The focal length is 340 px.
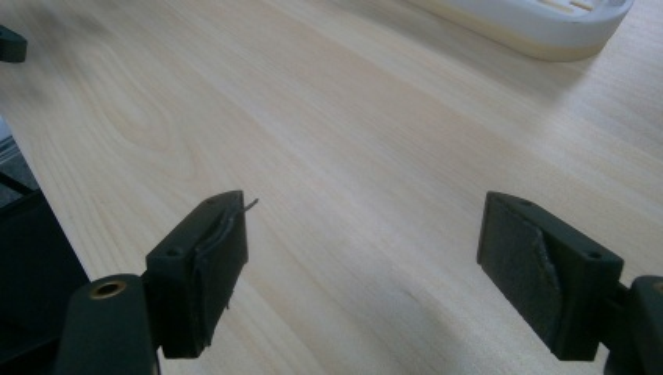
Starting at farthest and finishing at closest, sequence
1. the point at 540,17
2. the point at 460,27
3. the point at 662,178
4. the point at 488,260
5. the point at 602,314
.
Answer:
1. the point at 460,27
2. the point at 540,17
3. the point at 662,178
4. the point at 488,260
5. the point at 602,314

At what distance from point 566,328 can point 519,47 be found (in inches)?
7.45

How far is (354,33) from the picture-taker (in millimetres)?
232

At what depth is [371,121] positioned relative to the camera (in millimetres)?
189

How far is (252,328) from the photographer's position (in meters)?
0.14

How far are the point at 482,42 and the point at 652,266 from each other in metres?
0.15

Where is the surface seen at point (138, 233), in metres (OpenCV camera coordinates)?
(-0.094, 0.023, 0.165)

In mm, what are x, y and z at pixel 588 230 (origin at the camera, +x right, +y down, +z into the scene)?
(111, 19, 145)

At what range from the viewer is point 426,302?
0.447 ft

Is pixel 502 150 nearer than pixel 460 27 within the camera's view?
Yes

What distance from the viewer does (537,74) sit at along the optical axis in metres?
0.20

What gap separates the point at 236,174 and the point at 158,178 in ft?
0.14

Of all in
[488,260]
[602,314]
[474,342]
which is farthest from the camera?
[474,342]

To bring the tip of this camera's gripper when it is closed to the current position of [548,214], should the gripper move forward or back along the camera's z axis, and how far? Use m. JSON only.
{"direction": "back", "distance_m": 0.031}

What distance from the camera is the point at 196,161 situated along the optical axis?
18.5 cm

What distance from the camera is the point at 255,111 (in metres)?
0.20

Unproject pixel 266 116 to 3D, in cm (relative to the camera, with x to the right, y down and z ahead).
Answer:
(-3.7, -4.1, 19.8)

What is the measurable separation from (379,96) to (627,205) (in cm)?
13.0

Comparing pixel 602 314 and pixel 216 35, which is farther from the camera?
pixel 216 35

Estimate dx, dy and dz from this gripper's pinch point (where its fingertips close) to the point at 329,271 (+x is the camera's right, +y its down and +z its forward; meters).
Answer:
(-0.010, 0.029, 0.034)

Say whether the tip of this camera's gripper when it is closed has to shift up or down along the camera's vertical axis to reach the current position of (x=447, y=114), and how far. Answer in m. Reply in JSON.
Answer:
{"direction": "up", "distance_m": 0.047}

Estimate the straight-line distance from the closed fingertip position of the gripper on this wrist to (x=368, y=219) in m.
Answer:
0.05

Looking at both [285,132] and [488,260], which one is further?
[285,132]

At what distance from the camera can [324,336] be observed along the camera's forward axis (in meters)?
0.13

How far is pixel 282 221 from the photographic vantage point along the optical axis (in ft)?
0.53

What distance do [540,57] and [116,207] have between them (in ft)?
0.83

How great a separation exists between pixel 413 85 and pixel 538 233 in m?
0.14
